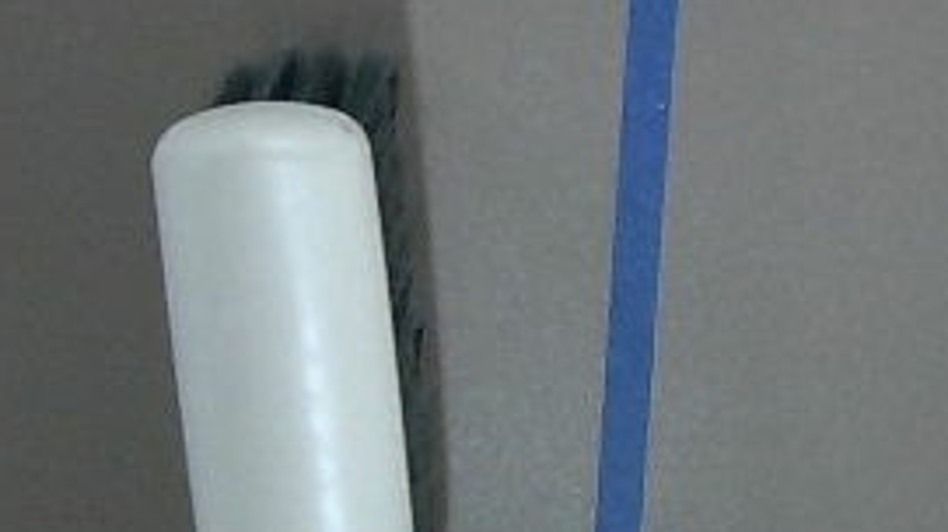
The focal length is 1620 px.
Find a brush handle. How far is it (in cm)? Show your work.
Pixel: (267, 208)
Edge pixels: (196, 523), (408, 500)
Apparent span = √((408 − 196)² + (523 − 500)²) = 213 px
Physical span ≈ 3.8 cm
Depth = focal length × physical span / apparent span = 1620 × 3.8 / 213 = 28.9 cm
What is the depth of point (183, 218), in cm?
27.9
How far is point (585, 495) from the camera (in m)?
0.350
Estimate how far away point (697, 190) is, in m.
0.339
